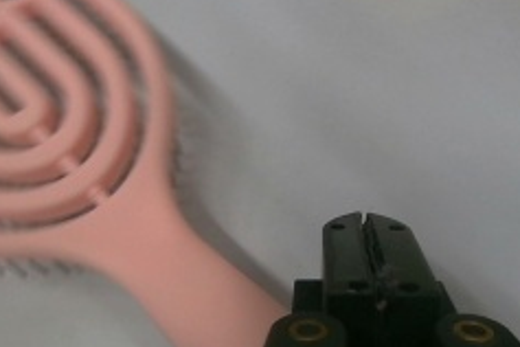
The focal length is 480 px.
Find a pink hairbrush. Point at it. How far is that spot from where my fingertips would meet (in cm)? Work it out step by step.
Where the fingertips would meet: at (352, 258), depth ≈ 11.2 cm
Pink hairbrush: at (14, 139), depth ≈ 11.2 cm
Ahead = object depth - fingertip depth = 11.2 - 11.2 = 0.0 cm
Right of the fingertips ≈ -8.0 cm
Down from the fingertips ≈ -2.8 cm
Straight-line distance = √(ahead² + right² + down²) = √(0.0² + (-8.0)² + (-2.8)²) = 8.5 cm
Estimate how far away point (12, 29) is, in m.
0.103
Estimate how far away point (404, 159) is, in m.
0.142
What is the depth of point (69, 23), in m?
0.102
